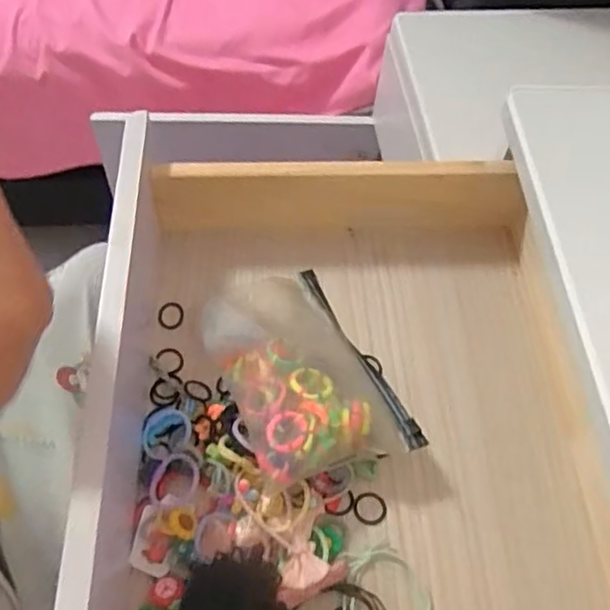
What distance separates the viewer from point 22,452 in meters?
0.543

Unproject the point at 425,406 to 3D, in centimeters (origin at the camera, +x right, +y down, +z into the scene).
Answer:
(8.4, 7.1, 43.8)

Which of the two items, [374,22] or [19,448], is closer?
[19,448]

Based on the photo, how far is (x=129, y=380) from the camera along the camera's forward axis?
42.8cm

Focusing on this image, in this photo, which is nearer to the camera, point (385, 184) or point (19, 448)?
point (385, 184)

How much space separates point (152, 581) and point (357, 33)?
0.733 m

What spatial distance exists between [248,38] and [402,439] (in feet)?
2.215

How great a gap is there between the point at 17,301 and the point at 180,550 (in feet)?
0.566

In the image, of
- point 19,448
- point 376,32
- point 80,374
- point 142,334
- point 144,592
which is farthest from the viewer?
point 376,32

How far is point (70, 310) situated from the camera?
24.98 inches

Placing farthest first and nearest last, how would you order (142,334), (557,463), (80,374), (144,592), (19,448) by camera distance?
(80,374) → (19,448) → (142,334) → (557,463) → (144,592)

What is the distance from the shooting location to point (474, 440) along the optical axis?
0.422 metres

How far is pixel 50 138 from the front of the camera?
0.903 m

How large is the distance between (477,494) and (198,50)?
710mm

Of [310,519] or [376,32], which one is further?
[376,32]

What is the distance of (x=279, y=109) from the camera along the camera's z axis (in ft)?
2.826

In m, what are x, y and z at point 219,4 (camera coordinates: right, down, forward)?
(-0.127, -0.448, 0.935)

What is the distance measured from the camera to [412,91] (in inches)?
28.98

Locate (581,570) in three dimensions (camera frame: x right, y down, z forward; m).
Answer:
(0.162, 0.156, 0.368)

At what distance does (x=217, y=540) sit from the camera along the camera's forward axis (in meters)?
0.376

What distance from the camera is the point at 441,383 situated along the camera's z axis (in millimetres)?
444

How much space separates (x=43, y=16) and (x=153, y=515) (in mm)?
780

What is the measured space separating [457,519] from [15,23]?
86.4cm
